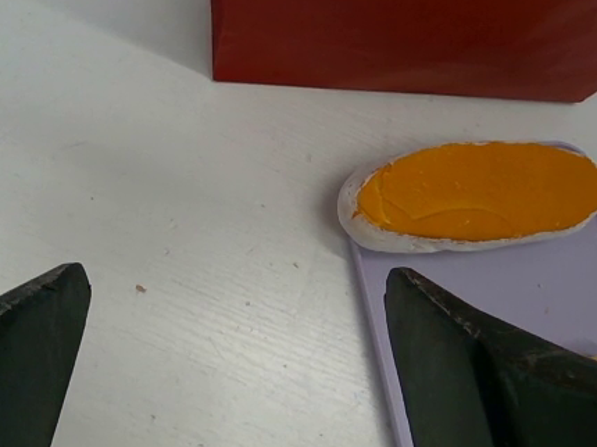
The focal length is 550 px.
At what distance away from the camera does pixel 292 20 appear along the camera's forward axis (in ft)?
1.11

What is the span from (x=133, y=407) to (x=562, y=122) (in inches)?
15.98

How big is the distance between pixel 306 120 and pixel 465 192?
0.413ft

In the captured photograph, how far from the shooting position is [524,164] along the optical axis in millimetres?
394

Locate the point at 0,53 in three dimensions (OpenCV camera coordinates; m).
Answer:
(-0.208, -0.119, 0.361)

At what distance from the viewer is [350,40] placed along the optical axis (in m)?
0.36

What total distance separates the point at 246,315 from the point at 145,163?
0.410 ft

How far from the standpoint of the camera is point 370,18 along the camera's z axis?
343 mm

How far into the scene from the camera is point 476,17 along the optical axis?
0.35 m

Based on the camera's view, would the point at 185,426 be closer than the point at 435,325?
No

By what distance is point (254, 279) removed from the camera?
36.8cm

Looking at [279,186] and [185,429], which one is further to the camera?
[279,186]

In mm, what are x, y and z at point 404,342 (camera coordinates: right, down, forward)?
(25, 29, 134)

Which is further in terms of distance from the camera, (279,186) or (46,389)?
(279,186)

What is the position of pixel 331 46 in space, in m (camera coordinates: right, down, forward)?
(0.022, -0.119, 0.369)

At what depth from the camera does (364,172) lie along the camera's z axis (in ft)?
1.22

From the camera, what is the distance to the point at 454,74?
1.361 feet

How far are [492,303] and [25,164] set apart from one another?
0.34 metres

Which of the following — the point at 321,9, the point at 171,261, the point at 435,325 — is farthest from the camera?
the point at 171,261

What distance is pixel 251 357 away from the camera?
354 millimetres

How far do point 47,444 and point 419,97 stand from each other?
388 mm

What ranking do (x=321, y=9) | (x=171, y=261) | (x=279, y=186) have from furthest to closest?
(x=279, y=186), (x=171, y=261), (x=321, y=9)

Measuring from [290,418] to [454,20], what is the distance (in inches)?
10.75
